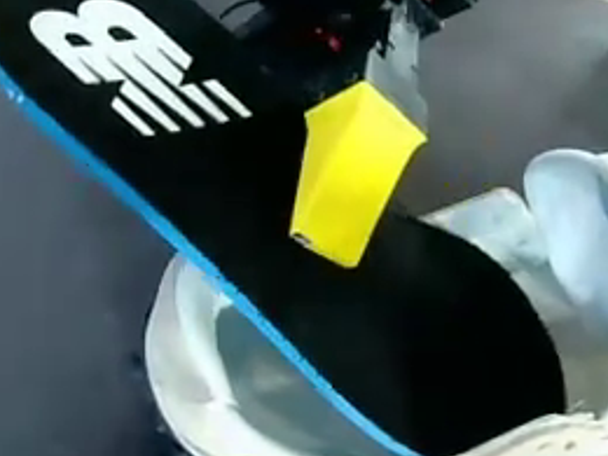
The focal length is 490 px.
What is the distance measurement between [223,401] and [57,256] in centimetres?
20.0

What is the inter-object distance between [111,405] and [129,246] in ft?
0.32

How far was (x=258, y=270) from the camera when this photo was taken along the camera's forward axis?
11.0 centimetres

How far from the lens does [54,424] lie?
21.4 cm

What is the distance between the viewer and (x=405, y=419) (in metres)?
0.12

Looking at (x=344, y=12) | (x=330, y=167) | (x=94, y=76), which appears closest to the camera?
(x=94, y=76)

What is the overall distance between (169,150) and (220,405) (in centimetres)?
7.1

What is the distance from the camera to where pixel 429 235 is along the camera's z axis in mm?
161

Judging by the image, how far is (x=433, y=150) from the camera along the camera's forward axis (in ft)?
1.16

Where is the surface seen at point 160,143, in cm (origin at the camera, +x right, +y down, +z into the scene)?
(-3.2, -1.8, 10.4)

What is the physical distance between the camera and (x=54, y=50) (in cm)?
9.2

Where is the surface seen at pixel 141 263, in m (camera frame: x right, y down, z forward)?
(-0.096, 0.018, 0.277)

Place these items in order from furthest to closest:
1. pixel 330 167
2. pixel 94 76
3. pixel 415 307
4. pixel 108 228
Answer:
1. pixel 108 228
2. pixel 415 307
3. pixel 330 167
4. pixel 94 76

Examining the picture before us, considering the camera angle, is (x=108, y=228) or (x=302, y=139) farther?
(x=108, y=228)

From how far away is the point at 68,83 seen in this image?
0.09 metres

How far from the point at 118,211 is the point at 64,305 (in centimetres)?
7.1

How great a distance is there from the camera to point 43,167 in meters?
0.33

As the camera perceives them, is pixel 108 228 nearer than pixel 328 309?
No

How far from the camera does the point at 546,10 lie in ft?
1.91

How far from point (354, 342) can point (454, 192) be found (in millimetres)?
227

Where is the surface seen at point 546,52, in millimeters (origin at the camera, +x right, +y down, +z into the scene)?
(261, -210, 489)

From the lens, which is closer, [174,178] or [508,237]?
[174,178]

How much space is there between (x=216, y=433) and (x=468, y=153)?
0.29m
